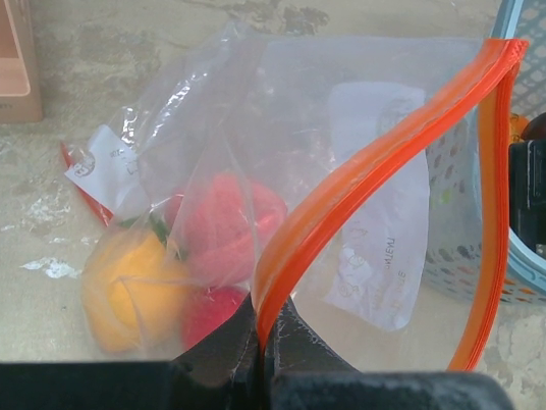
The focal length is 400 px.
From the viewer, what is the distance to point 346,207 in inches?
3.75

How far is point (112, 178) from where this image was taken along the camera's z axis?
355 millimetres

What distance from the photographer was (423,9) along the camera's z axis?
1.791ft

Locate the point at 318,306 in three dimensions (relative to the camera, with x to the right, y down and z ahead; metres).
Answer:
(0.044, 0.097, 0.375)

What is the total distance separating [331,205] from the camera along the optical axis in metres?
0.096

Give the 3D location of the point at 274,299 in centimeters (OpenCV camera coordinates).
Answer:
(0.0, 2.5, 10.4)

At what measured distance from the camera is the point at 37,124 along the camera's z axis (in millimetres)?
350

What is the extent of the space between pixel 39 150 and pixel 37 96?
0.044m

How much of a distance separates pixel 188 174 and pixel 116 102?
9.5cm

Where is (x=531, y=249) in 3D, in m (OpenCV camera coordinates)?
(0.196, 0.033, 0.288)

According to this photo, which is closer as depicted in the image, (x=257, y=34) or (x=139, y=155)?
(x=139, y=155)

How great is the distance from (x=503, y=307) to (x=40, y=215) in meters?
0.486

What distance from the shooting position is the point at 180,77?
1.328 feet

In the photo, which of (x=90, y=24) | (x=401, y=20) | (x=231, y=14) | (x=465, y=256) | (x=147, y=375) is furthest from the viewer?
(x=401, y=20)

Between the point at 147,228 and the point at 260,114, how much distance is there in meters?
0.170

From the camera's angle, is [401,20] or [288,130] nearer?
[288,130]

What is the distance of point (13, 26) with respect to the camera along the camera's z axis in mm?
297

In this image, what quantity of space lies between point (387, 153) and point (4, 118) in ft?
1.144

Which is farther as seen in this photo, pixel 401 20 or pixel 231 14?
pixel 401 20

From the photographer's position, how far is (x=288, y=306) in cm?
11.3

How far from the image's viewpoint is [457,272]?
36.9cm

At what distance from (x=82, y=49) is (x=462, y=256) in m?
0.399

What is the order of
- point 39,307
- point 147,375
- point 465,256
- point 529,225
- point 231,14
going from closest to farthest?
1. point 147,375
2. point 529,225
3. point 39,307
4. point 465,256
5. point 231,14
